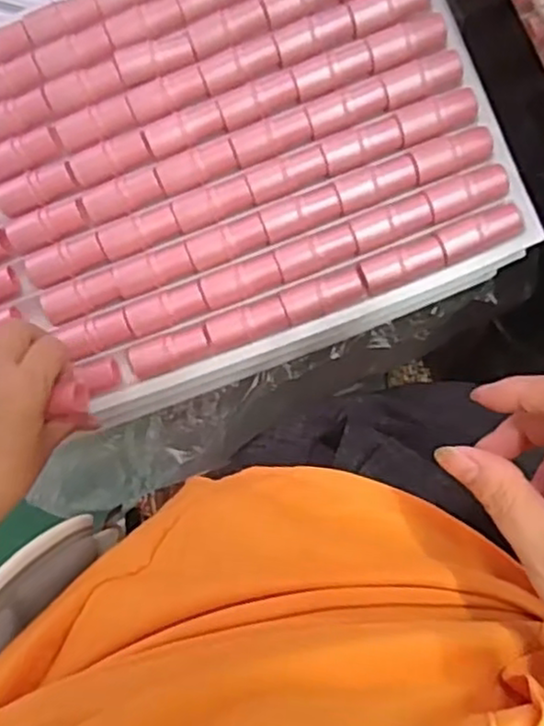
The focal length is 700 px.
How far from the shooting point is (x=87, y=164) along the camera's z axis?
20.25 inches

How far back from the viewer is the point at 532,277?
0.682 m

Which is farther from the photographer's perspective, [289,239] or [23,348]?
[289,239]

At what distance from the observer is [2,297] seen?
1.693ft

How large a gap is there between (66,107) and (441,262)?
299 mm

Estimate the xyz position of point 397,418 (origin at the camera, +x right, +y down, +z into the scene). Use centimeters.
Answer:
(7.6, 3.4, 43.1)

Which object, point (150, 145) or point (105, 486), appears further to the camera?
point (105, 486)

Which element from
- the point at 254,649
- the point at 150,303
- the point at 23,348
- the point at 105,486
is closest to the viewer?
the point at 254,649

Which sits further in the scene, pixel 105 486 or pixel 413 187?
pixel 105 486

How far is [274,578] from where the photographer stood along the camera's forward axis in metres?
0.326

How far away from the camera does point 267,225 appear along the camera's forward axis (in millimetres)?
504

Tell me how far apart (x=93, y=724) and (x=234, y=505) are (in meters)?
0.201

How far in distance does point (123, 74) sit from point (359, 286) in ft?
0.773

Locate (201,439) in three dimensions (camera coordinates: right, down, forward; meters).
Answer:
(-0.065, 0.071, 0.639)

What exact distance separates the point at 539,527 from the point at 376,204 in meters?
0.308

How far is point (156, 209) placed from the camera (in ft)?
1.672

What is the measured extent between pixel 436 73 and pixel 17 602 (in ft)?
1.438

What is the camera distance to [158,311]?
503mm

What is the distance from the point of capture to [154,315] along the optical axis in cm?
50.4

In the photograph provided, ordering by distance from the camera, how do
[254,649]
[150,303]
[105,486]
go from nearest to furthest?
1. [254,649]
2. [150,303]
3. [105,486]

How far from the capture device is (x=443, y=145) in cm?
50.7

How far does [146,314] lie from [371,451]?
0.665 ft

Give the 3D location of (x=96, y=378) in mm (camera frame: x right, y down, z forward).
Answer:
(-126, 11, 497)
